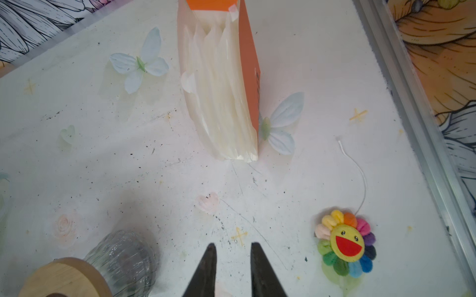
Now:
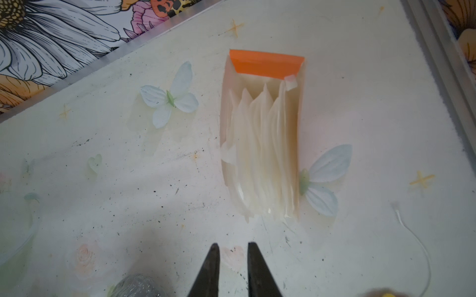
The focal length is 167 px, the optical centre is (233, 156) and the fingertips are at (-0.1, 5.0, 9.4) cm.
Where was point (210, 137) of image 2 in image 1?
[181, 98]
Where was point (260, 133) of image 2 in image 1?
[214, 61]
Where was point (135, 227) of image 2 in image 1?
[114, 190]
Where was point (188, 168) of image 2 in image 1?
[162, 128]
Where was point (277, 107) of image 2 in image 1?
[225, 36]
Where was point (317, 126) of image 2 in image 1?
[275, 79]
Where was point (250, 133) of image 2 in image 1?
[204, 60]
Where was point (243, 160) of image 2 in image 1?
[202, 90]
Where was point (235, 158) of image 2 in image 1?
[195, 87]
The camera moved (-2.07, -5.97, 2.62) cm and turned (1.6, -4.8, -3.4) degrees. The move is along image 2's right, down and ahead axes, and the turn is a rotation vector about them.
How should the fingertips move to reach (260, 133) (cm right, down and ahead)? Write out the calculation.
Match in image 1: (214, 61)
Lens distortion: small, but non-square pixels can throw off triangulation
Depth ≈ 12.0 cm
Right of the camera = (x − centre x) × depth ÷ focal length = (260 − 233) × 12.0 ÷ 167 = 1.9 cm
Down from the camera = (y − centre y) × depth ÷ focal length = (133 − 156) × 12.0 ÷ 167 = -1.7 cm
Offset = (right, down, depth) − fingertips = (1.9, -1.7, 12.0) − (-0.1, 5.0, 9.4) = (2.0, -6.7, 2.6) cm
Between the fingers? no
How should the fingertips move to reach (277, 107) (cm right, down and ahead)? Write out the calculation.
Match in image 1: (225, 36)
Lens distortion: small, but non-square pixels can throw off triangulation
Depth ≈ 11.2 cm
Right of the camera ≈ 2.9 cm
Down from the camera ≈ -3.1 cm
Offset = (right, down, depth) − fingertips = (2.9, -3.1, 11.2) − (-0.1, 5.0, 9.4) = (3.0, -8.1, 1.8) cm
Between the fingers? no
